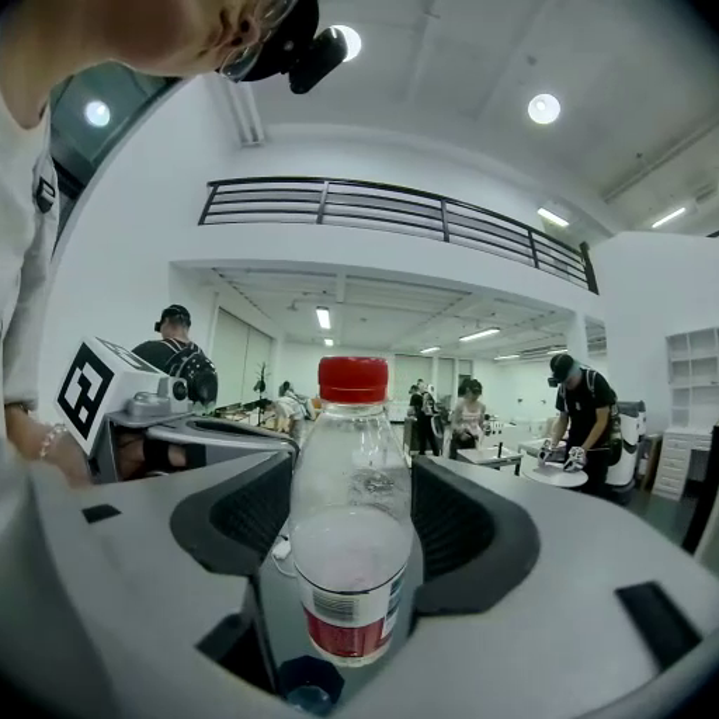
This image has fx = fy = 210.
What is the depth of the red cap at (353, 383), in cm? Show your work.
True span: about 1.9 cm
Opposite edges: (353, 357), (353, 403)
Apparent span = 403 - 357 = 46 px
Distance = focal length * true span / apparent span = 210 * 1.9 / 46 = 8.7 cm
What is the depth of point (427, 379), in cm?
709.8
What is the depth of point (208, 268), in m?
2.665
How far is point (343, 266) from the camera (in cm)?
208.2
